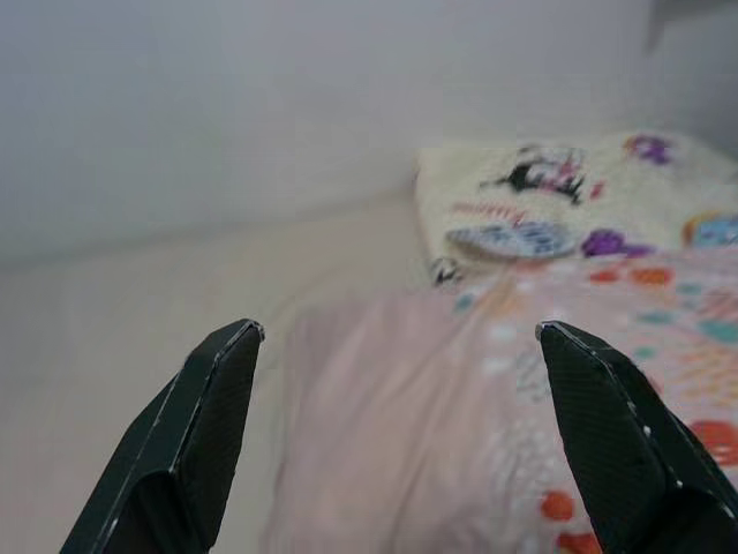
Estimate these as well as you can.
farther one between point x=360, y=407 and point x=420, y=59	point x=420, y=59
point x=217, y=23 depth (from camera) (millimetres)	847
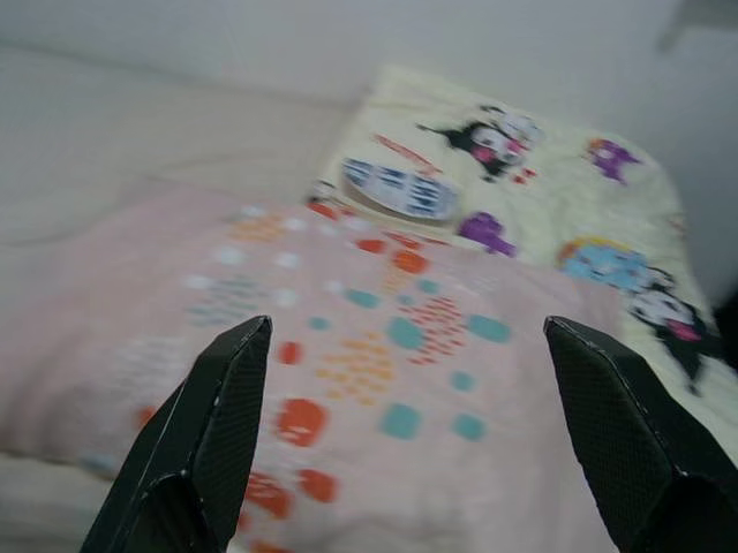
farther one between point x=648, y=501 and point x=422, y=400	point x=422, y=400
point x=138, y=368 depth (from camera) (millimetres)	365
